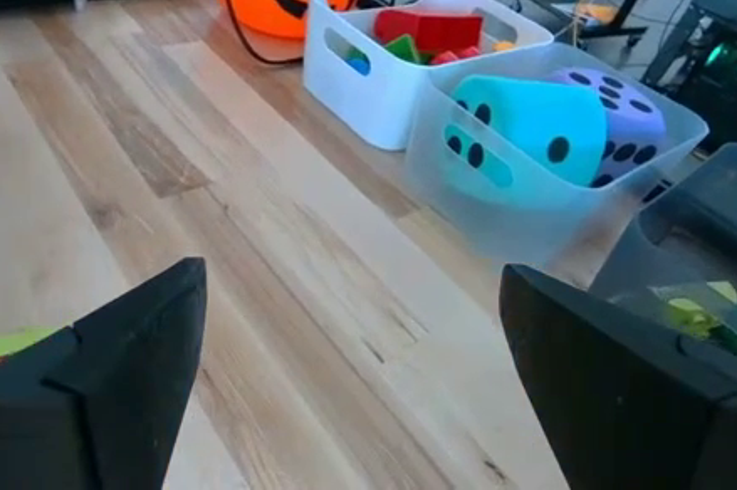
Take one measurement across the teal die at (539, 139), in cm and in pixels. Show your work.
Real size ~ 10.1 cm
Edges: (447, 126), (603, 148)
Size in the image = sqrt((603 - 447)**2 + (148 - 126)**2) = 158 px
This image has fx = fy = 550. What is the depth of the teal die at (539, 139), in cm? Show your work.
Distance = focal length * real size / size in the image = 550 * 10.1 / 158 = 35.2 cm
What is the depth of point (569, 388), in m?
0.083
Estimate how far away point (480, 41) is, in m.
0.535
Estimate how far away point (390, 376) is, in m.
0.283
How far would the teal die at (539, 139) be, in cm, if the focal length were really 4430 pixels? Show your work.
Distance = focal length * real size / size in the image = 4430 * 10.1 / 158 = 283.2 cm
